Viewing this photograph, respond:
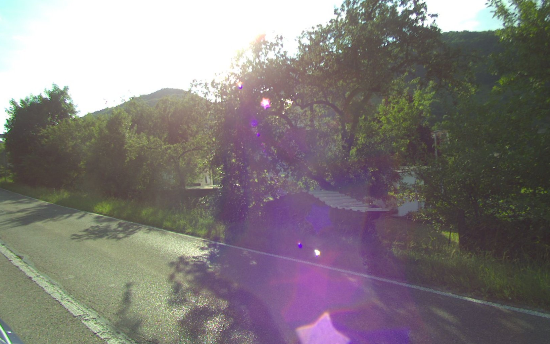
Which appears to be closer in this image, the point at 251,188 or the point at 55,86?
the point at 251,188

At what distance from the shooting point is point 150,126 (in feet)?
71.9

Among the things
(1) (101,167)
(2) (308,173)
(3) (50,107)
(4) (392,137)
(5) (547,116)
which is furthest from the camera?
(3) (50,107)

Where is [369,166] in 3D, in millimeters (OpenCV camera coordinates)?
(3232, -195, 11529)

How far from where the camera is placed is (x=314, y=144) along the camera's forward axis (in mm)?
8530

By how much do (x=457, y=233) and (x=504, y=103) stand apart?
8357 millimetres

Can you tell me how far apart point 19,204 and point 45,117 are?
16.6 meters

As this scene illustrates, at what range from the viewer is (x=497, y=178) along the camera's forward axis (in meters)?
5.32

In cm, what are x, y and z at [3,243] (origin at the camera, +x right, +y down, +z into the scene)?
(-553, 140, 674)

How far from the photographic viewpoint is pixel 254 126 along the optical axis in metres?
8.99

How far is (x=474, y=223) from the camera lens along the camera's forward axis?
248 inches

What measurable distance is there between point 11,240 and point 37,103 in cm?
2823

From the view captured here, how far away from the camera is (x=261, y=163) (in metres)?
10.0

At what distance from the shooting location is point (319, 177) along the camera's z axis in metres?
11.5

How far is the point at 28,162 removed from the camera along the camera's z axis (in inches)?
934

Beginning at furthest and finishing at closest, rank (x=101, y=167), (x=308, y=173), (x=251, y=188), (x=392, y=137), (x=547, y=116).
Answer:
(x=101, y=167), (x=392, y=137), (x=251, y=188), (x=308, y=173), (x=547, y=116)

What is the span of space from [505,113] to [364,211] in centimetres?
340

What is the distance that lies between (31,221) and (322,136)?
342 inches

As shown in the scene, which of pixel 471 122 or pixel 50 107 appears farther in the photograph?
pixel 50 107

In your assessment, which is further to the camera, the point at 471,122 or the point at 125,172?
the point at 125,172

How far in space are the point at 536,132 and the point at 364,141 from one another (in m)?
7.39

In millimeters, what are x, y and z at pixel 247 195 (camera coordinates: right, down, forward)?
(-809, 674, 10035)

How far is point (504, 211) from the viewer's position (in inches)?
240
